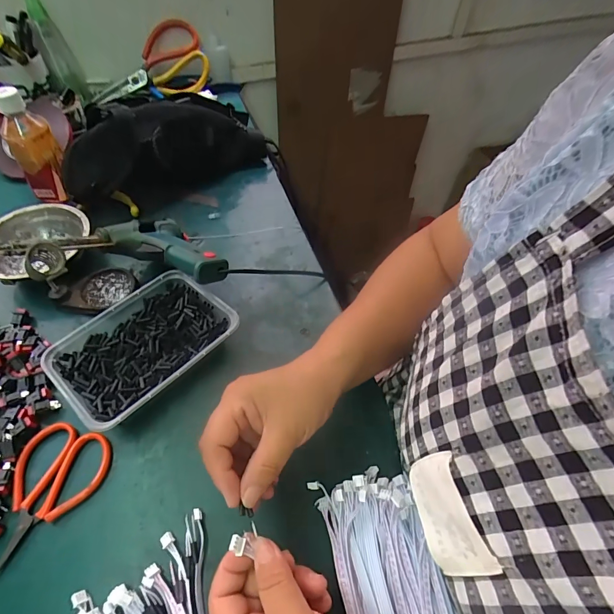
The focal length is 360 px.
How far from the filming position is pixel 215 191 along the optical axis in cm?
53.6

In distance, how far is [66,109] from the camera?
58.5cm

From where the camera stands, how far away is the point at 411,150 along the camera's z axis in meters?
0.897

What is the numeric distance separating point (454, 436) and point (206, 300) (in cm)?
26.5

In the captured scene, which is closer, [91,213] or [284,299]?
[284,299]

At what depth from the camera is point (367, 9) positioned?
628 millimetres

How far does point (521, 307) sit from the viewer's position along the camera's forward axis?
0.648 ft

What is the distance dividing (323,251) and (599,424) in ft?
3.055

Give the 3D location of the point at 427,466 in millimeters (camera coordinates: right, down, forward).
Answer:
(68, 92, 206)

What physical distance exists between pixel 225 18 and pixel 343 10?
18.0cm

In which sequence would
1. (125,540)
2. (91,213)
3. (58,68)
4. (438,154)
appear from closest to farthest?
(125,540)
(91,213)
(58,68)
(438,154)

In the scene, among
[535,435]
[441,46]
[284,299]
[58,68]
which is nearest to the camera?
[535,435]

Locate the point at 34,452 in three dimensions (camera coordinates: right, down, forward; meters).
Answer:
(-0.240, 0.128, 0.287)

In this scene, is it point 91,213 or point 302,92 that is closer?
point 91,213

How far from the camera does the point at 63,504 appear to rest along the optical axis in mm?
260

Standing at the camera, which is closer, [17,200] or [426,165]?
[17,200]

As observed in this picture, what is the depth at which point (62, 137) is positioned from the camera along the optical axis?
547mm

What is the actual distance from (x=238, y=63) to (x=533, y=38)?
54.7 centimetres

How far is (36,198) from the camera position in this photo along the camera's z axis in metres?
0.499

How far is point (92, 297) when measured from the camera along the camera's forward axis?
1.323 ft

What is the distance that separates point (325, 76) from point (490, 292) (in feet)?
2.286

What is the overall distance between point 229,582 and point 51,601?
145mm

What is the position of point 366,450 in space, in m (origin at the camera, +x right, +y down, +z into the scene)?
(0.051, 0.127, 0.313)
